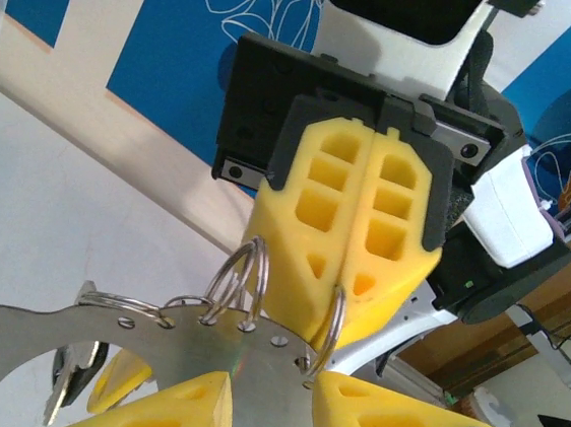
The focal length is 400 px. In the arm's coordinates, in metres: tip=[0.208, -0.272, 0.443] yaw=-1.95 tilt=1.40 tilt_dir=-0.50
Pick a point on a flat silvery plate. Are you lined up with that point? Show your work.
Flat silvery plate: at (194, 355)
Spot straight below the gripper: below the image
Error right in the image: about -0.017 m
Error up in the image: about 0.009 m
Image right, in the arm's axes = (cos(yaw), sin(yaw)) = (cos(-1.95), sin(-1.95)) = (-0.370, -0.929)
Image up, in the arm's axes = (-sin(yaw), cos(yaw)) = (0.929, -0.370)
Move = error right * image right + error up * image up = -0.017 * (-0.370, -0.929) + 0.009 * (0.929, -0.370) = (0.015, 0.012) m
New position = tip + move = (0.208, -0.272) + (0.015, 0.012) = (0.223, -0.260) m
Length of the move = sqrt(0.015^2 + 0.012^2) = 0.019 m
Lined up (within 0.02 m)? 0.019 < 0.02, so yes
